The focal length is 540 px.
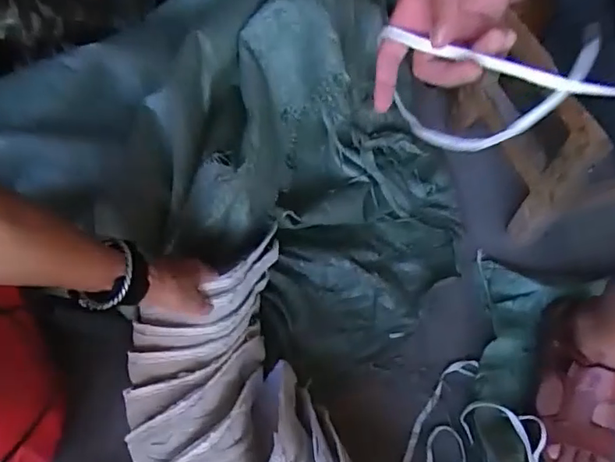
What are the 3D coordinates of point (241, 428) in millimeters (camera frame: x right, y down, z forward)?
(-74, 222, 587)

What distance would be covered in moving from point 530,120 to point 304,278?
16.70 inches

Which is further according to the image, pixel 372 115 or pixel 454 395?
pixel 372 115

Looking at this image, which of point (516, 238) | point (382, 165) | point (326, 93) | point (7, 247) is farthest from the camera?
point (382, 165)

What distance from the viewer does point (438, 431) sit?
28.71 inches

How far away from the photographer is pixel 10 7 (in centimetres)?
110.2

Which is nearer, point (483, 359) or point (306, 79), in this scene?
point (483, 359)

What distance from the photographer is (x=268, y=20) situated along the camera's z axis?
0.864 metres

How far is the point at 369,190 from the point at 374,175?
0.115ft

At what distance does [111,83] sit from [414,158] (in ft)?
1.722

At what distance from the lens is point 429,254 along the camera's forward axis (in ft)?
2.976

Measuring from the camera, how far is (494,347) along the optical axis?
78.1 centimetres

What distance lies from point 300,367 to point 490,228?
0.416 m

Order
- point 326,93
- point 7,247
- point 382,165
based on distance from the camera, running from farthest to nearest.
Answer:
point 382,165 → point 326,93 → point 7,247

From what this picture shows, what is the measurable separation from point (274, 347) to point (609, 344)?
446mm

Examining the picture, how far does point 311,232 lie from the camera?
919mm

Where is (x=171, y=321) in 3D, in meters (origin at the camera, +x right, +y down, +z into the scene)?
(-0.161, 0.108, 0.628)

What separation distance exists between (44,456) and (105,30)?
2.703 feet

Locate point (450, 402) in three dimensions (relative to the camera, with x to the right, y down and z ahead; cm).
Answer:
(20.2, 24.3, 75.3)

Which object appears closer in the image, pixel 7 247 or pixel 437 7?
pixel 7 247

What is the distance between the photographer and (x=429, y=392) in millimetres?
764

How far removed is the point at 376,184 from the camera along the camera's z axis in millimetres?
1013

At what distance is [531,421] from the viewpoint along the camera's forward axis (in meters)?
0.707
